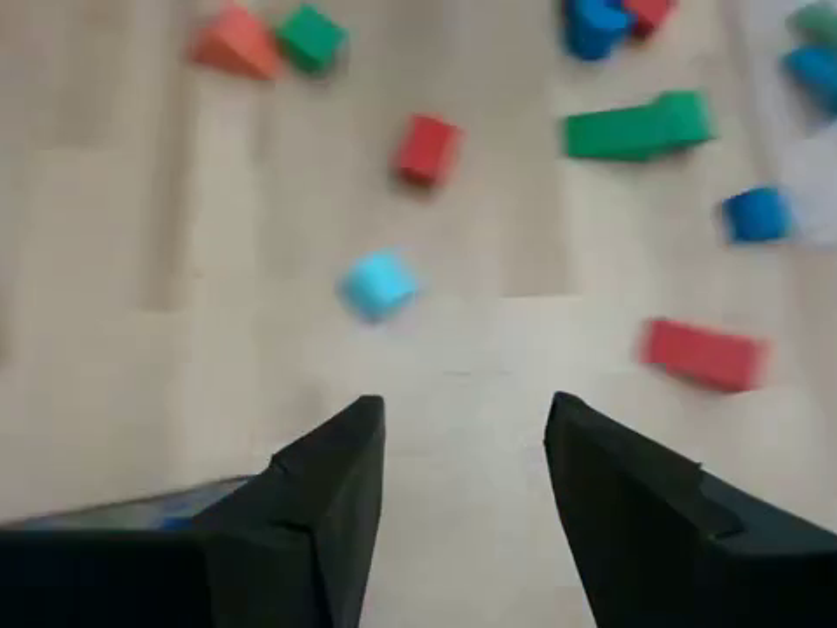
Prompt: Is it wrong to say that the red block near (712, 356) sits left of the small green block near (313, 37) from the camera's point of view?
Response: yes

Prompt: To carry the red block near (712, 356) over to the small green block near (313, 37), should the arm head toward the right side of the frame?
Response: no

